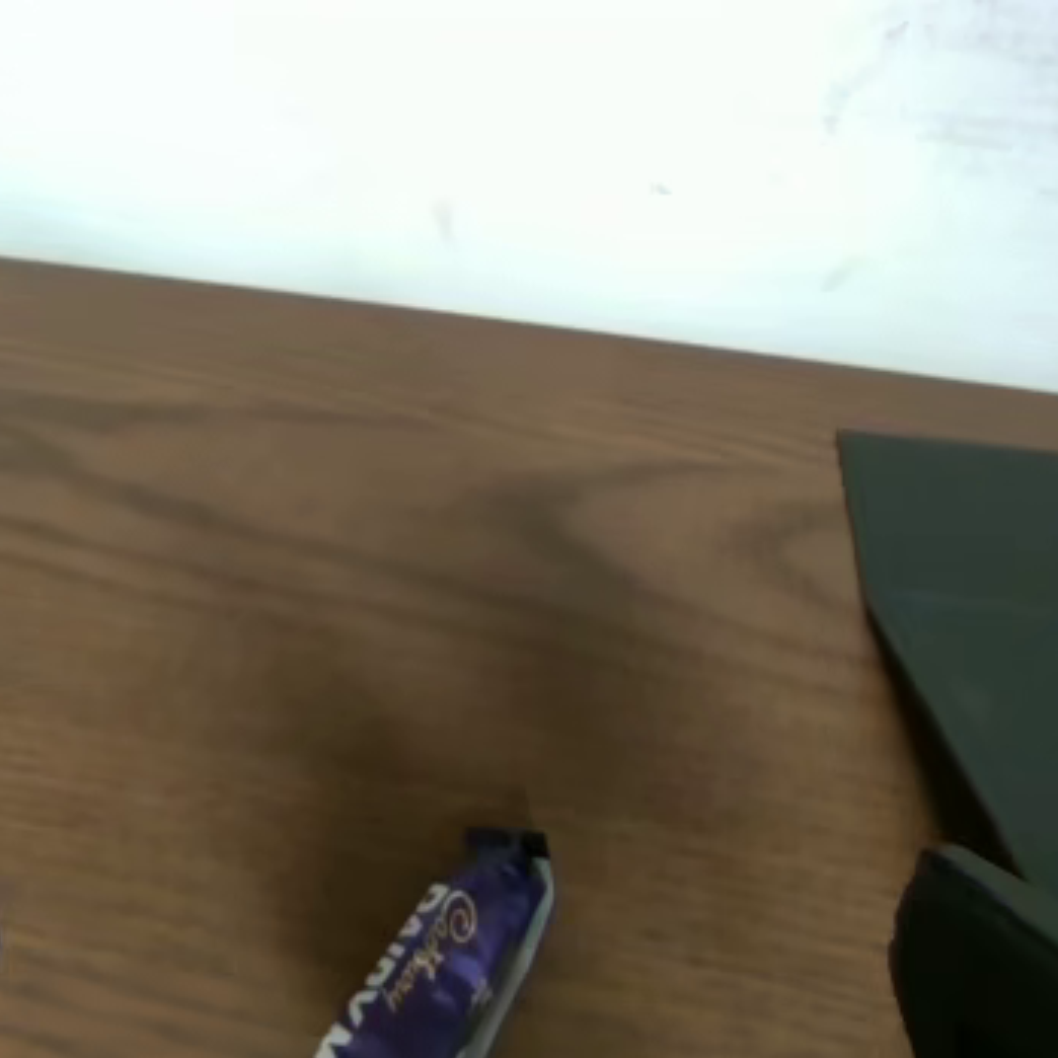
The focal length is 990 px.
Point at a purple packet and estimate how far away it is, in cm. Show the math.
Position in the image: (405, 1047)
Edges: (391, 949), (505, 1006)
Apparent size = sqrt((505 - 391)**2 + (1006 - 949)**2) = 127 px
Physical size ~ 3.2 cm
Distance from the camera = focal length * physical size / apparent size = 990 * 3.2 / 127 = 24.9 cm
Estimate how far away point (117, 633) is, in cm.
32.7
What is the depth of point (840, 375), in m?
0.408
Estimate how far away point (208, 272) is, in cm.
46.4
